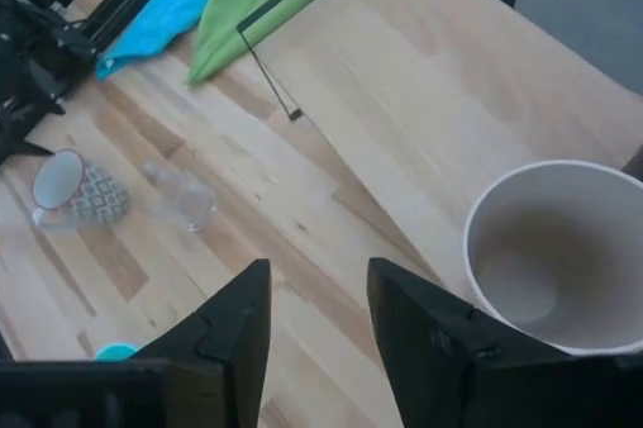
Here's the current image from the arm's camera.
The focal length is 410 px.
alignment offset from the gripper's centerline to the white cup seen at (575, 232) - 14.7 centimetres to the right, 3.6 centimetres down
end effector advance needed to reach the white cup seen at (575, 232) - 10.3 centimetres
